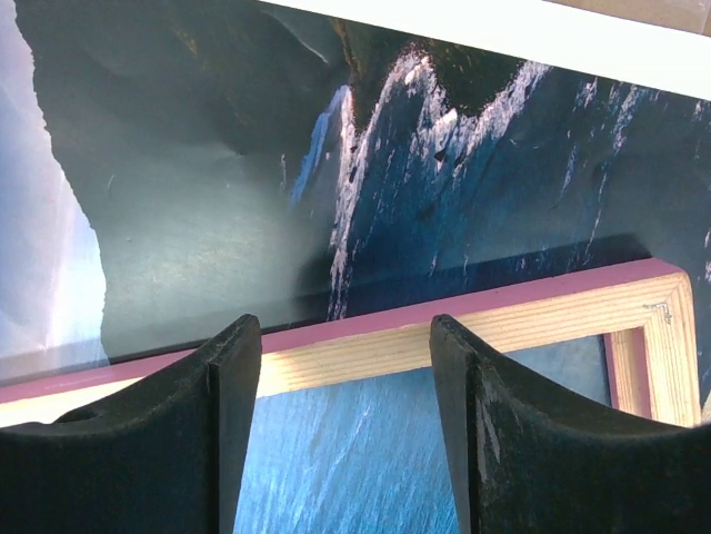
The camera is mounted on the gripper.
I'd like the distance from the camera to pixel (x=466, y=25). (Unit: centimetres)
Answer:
Approx. 15.3 centimeters
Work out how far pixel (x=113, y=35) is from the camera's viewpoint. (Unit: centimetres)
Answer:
Approx. 16.1 centimeters
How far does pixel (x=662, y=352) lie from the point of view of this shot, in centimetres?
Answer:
Approx. 15.6 centimeters
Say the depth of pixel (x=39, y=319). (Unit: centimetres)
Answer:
Approx. 18.6 centimeters
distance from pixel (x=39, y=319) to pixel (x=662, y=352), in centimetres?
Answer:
Approx. 22.6 centimeters
